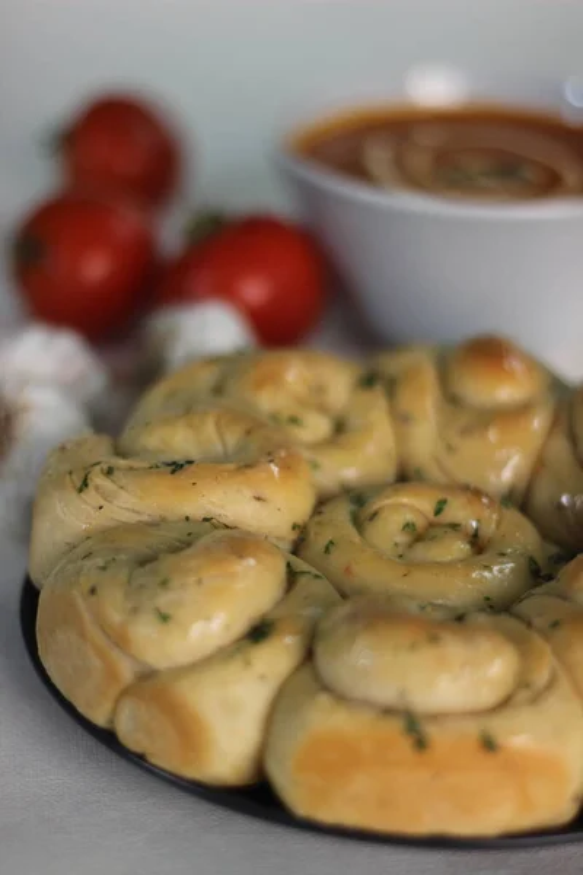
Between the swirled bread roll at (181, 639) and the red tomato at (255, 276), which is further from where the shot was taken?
the red tomato
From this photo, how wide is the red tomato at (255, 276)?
5.8 cm
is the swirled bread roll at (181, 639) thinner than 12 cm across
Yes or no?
yes
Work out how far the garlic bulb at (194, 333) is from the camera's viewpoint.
68.5 cm
